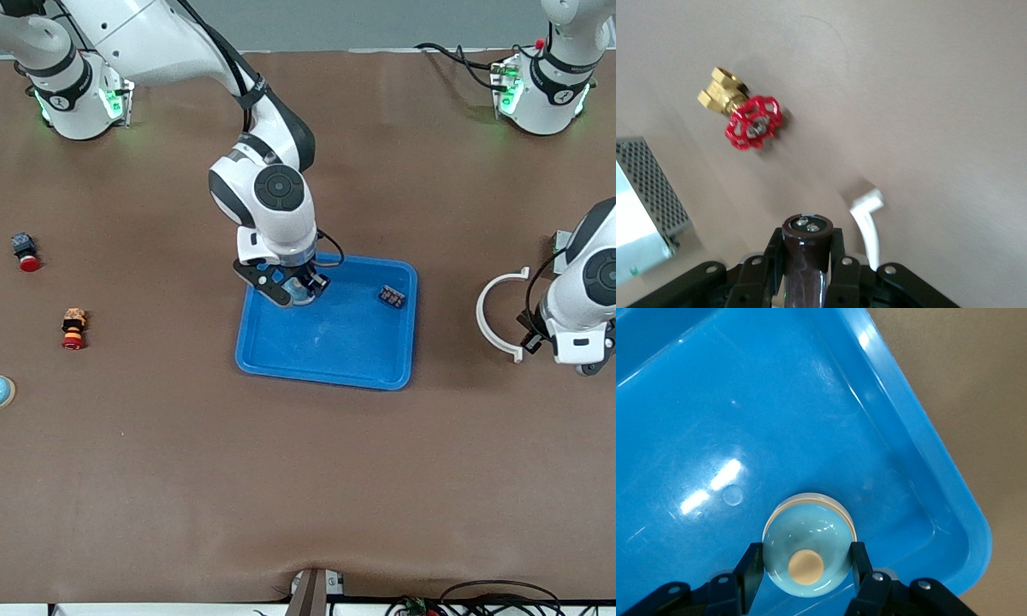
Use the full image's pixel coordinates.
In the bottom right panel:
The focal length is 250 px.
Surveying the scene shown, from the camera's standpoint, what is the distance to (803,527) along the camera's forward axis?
0.476 ft

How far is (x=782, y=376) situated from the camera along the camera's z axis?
0.555 feet

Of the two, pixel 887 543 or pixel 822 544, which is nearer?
pixel 822 544

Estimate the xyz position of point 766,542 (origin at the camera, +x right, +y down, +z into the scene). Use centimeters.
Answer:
(-3.4, 4.8, 15.0)

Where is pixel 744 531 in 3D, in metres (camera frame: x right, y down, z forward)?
(-0.059, 0.052, 0.186)

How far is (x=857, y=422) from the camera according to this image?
0.566ft

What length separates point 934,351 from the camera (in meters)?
0.17

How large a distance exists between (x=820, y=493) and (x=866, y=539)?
49 millimetres

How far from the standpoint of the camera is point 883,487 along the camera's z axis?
0.18 m

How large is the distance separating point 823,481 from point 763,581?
0.305 feet

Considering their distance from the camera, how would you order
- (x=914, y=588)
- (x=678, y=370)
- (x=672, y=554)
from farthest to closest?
(x=672, y=554) > (x=678, y=370) > (x=914, y=588)

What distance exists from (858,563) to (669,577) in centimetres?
15.7

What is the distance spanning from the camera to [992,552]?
18.9cm

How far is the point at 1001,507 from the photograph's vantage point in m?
0.18

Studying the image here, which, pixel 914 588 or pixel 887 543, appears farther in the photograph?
pixel 887 543

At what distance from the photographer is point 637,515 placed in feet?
0.61

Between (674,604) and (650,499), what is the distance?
0.11 metres
